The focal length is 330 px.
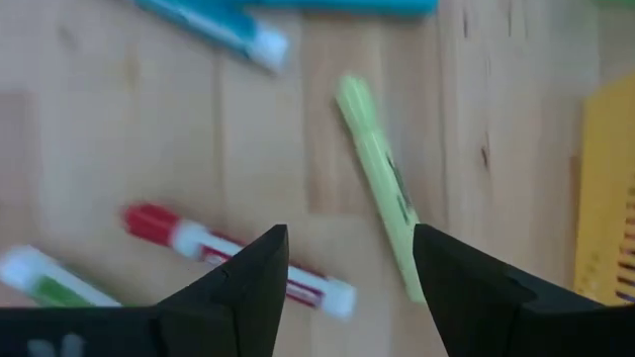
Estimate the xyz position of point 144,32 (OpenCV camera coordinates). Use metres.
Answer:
(-0.091, -0.076, 0.170)

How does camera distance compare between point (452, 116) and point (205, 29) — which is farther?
point (452, 116)

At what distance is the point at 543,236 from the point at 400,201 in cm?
9.2

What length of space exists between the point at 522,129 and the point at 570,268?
0.277ft

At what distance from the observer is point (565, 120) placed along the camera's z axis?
18.6 centimetres

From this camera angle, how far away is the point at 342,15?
0.178 metres

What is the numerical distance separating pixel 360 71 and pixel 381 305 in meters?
0.128

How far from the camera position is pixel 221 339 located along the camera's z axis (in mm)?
54

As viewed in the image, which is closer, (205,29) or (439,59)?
(205,29)

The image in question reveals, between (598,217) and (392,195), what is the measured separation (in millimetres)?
107

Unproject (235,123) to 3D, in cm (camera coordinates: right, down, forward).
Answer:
(-4.3, -2.9, 17.3)

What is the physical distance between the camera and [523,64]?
18.5 cm

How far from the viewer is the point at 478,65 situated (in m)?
0.183

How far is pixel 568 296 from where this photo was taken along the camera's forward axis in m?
0.060

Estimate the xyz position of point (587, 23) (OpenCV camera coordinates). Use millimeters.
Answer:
(158, -90, 188)

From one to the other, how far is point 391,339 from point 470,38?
0.567 ft

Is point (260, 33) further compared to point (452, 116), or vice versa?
point (452, 116)

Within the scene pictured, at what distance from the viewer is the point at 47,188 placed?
0.166 m

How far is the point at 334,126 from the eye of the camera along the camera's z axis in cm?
17.7

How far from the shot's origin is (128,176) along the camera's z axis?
0.169 meters

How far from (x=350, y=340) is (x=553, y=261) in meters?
0.124
